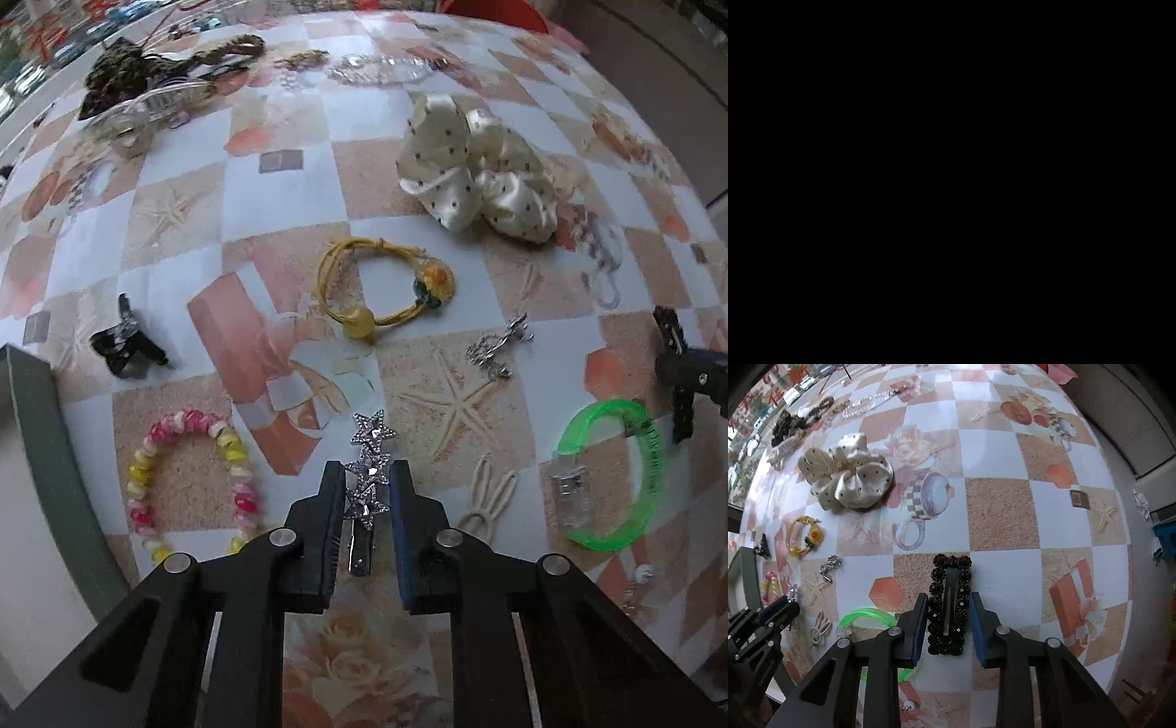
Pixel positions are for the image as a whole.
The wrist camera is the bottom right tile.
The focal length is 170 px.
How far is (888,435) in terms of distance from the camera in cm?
15.5

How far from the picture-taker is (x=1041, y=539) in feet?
0.439

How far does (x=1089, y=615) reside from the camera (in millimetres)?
121

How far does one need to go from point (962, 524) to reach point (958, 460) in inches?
2.53

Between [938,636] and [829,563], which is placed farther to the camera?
[829,563]

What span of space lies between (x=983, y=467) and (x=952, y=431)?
59 mm

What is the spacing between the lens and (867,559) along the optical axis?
142 mm

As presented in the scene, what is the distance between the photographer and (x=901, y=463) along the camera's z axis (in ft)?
0.490

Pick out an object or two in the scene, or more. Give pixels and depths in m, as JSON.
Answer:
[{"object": "black clip", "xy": [950, 602], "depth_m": 0.118}]

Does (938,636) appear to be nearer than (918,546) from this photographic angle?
Yes

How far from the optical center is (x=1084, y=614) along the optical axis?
12.2 centimetres

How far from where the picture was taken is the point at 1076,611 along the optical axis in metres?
0.124

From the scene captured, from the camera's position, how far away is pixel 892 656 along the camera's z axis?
60 millimetres

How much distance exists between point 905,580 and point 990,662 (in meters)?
0.097

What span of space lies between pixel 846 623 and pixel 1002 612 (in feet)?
0.467

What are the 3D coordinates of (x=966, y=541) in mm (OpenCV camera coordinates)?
(16, -11, 138)

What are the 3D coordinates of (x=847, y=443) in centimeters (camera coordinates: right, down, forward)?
(-9.2, -10.3, 11.3)
